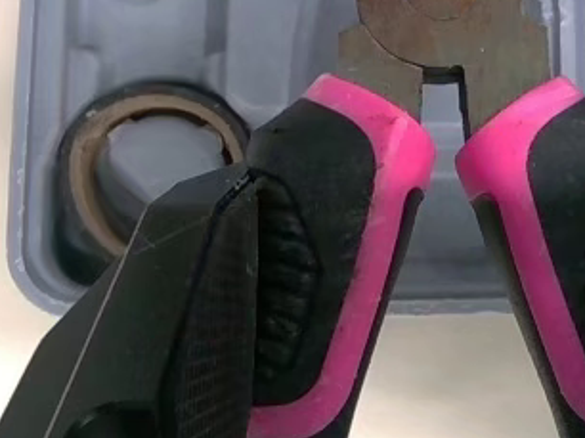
What's the distance from my viewpoint to the point at (335, 423)? (Unit: m) Leave out the unit.

0.090

Not the pixel distance, the real one: how far is the point at (331, 339) from the point at (335, 423)? (Unit: m) Leave out the unit.

0.011

How far does the camera sit from the point at (25, 4)? (Unit: m) Leave out the unit.

0.162

depth of the point at (251, 243)
(Unit: m) Leave out the unit.

0.090

How far do you reckon the point at (25, 4) is from the point at (251, 243)? (Unit: m) Leave out the unit.

0.101

From the camera, how far is the point at (23, 152)? (Unit: m) Leave out the unit.

0.163

depth of the point at (316, 27)
(Unit: m) Leave out the unit.

0.171

If I drew a straight line from the point at (23, 152) to the point at (31, 8), how long would it be? (Unit: m) Leave out the unit.

0.031

